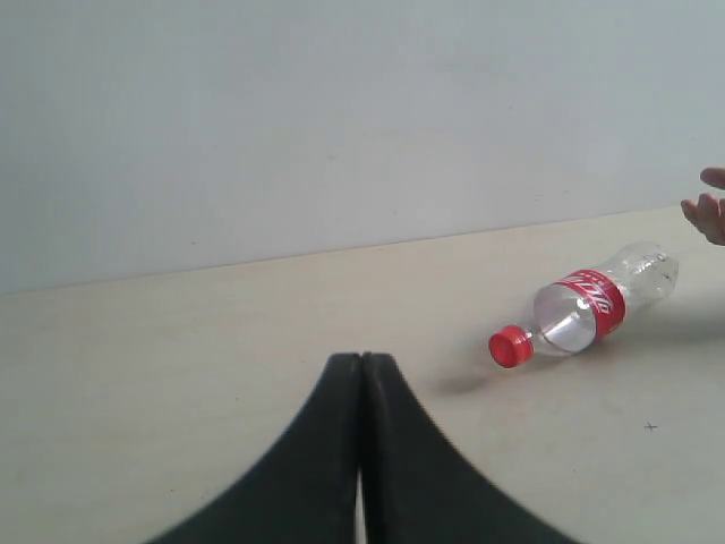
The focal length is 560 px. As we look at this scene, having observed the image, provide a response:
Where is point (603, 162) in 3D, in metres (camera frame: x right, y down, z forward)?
(0.326, -0.113, 0.755)

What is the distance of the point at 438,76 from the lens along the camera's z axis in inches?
25.42

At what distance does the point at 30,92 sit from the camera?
564mm

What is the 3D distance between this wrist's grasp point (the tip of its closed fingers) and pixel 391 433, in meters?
0.04

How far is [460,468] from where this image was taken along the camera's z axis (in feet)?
0.25

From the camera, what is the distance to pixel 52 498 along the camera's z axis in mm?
373

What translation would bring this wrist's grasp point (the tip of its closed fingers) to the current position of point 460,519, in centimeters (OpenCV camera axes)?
(0.9, -0.2, -5.7)

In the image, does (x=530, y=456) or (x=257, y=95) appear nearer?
(x=530, y=456)

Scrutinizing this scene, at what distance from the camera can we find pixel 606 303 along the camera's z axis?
0.48 m

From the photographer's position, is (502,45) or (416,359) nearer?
(416,359)

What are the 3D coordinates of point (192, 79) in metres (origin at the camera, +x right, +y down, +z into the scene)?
(-0.177, -0.175, 0.589)

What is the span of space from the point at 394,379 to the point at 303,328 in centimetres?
45.8

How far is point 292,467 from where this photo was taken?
2.92 inches

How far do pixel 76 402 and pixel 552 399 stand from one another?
1.267 feet

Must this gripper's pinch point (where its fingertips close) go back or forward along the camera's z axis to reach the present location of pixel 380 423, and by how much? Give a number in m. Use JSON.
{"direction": "back", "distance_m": 0.032}

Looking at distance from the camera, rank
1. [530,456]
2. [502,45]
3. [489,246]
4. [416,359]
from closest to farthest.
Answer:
[530,456] → [416,359] → [502,45] → [489,246]

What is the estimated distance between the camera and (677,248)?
2.284 ft

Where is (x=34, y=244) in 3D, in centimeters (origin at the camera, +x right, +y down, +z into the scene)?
(-36.8, -0.3, 63.6)

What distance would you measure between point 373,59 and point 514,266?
28.9cm

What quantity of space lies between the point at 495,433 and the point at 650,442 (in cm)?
10.7

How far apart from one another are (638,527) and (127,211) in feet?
1.86

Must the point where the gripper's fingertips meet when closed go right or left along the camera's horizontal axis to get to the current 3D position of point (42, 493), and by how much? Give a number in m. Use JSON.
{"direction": "left", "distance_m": 0.215}

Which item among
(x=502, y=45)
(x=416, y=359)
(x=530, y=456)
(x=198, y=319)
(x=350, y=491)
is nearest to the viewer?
(x=350, y=491)

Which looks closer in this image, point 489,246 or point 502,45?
point 502,45

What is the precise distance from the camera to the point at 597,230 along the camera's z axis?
2.476ft

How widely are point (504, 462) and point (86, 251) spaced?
51.6 centimetres

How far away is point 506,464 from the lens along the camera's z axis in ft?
1.26
